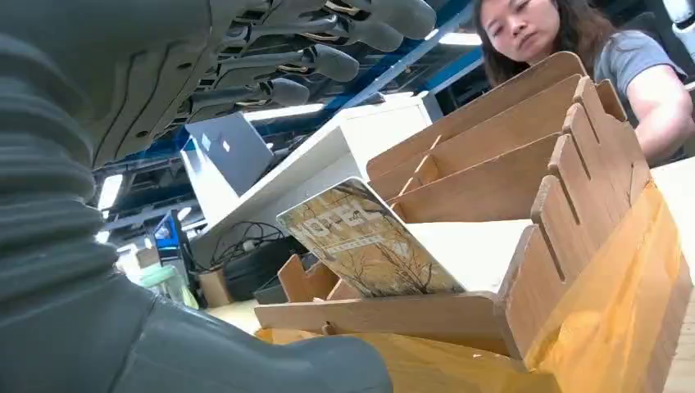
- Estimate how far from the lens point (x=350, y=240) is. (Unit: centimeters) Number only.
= 12
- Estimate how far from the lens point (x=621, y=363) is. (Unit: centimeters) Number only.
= 12
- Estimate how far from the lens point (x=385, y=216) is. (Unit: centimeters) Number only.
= 10
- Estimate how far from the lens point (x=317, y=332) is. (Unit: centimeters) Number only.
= 18
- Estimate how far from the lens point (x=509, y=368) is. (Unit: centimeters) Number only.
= 10
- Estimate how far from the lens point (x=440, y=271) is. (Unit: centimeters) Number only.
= 11
